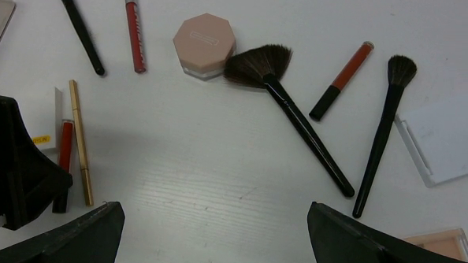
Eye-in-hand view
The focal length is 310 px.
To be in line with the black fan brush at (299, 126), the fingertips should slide 84 mm to the right.
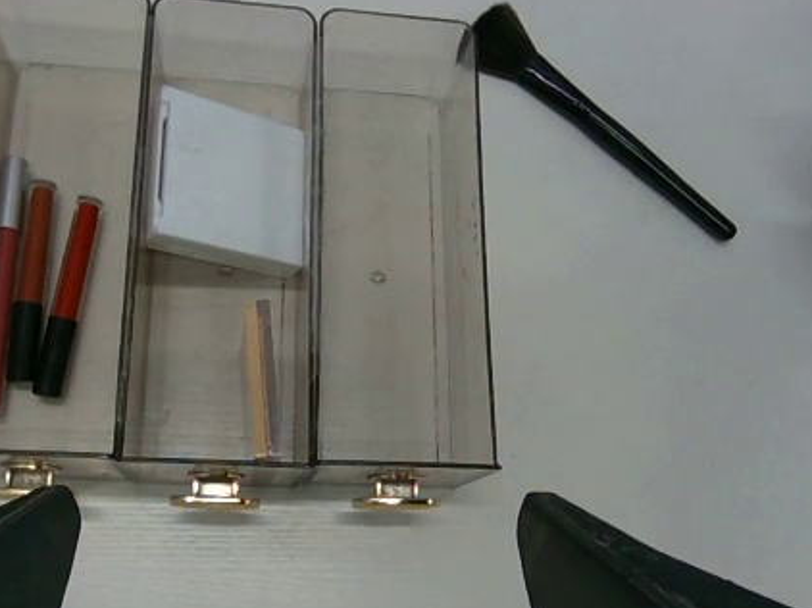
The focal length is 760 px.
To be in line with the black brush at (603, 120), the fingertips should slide 160 mm to the right.
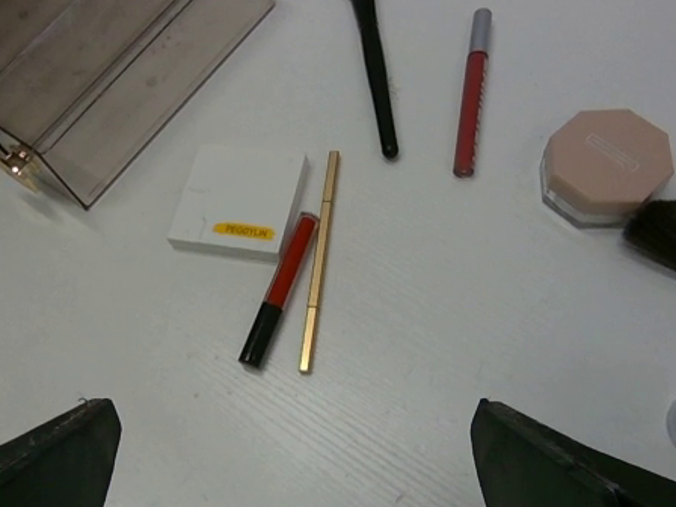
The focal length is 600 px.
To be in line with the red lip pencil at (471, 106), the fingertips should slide 113 mm to the right.
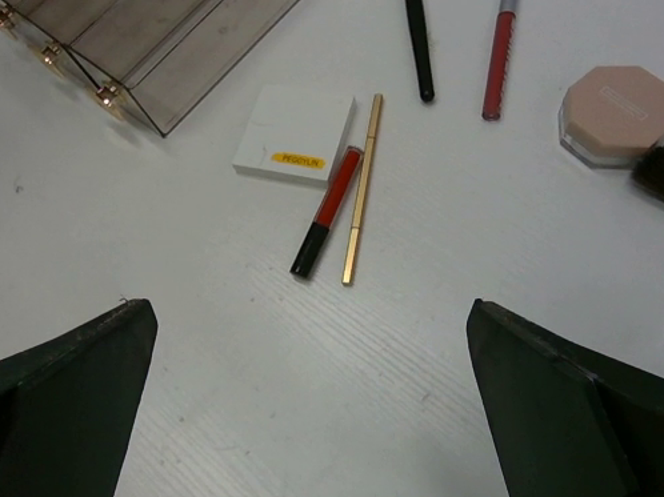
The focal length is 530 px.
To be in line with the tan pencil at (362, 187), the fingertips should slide 37 mm to the right.
